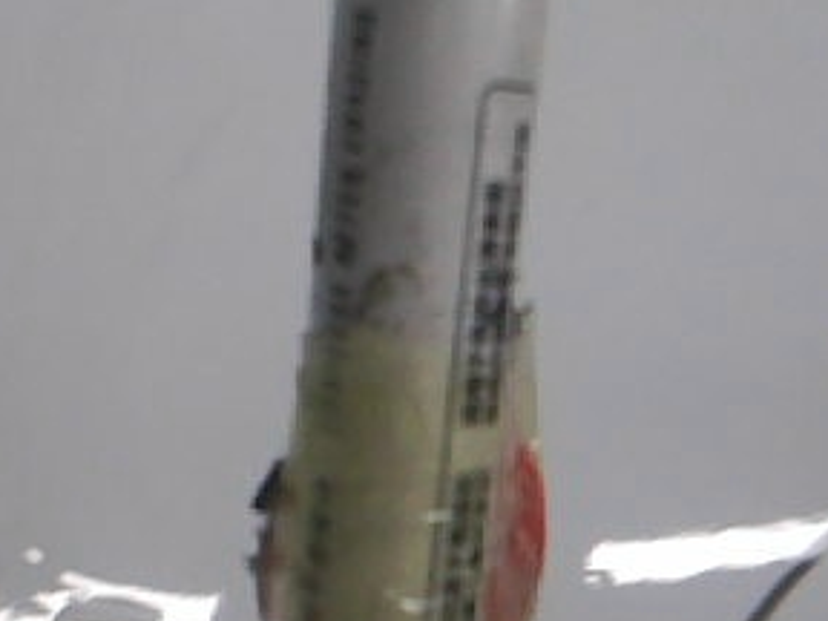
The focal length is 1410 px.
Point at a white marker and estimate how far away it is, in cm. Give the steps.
Position in the image: (389, 521)
Edge pixels: (277, 503), (503, 529)
Size in pixels = √((503 - 277)² + (529 - 503)²) = 227 px
Physical size ≈ 1.5 cm
Distance = focal length · physical size / size in pixels = 1410 · 1.5 / 227 = 9.3 cm
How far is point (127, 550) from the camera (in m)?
0.205
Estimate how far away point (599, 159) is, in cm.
25.3
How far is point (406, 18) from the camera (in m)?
0.081
